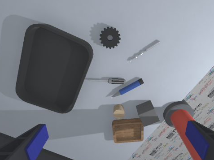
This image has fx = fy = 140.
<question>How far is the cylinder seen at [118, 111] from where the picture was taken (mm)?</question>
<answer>Looks like 402 mm.</answer>
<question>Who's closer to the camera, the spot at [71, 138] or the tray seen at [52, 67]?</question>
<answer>The tray seen at [52, 67] sits closer.</answer>
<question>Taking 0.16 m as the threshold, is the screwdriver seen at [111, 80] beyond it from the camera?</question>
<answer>yes</answer>
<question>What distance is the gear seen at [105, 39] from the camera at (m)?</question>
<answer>Somewhere near 0.341 m.</answer>
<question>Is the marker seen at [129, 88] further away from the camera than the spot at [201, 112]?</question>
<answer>no</answer>
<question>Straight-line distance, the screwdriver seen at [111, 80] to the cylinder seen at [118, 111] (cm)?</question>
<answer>Somewhere around 9.3 cm.</answer>
